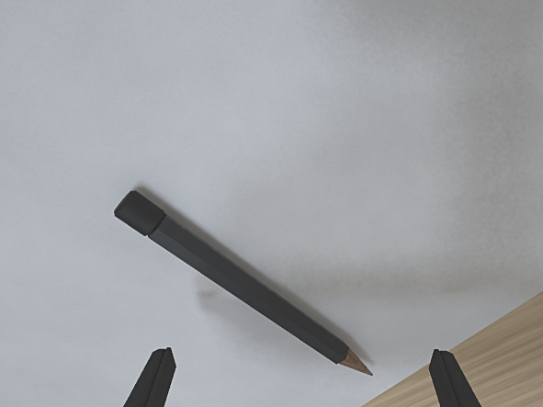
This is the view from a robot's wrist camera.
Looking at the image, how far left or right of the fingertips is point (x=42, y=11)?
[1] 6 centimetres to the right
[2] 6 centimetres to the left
[2]
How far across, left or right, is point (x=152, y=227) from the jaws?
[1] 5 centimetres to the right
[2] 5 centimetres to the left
[2]
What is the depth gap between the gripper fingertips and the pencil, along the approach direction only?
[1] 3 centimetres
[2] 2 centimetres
[2]
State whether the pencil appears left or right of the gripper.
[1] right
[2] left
[2]
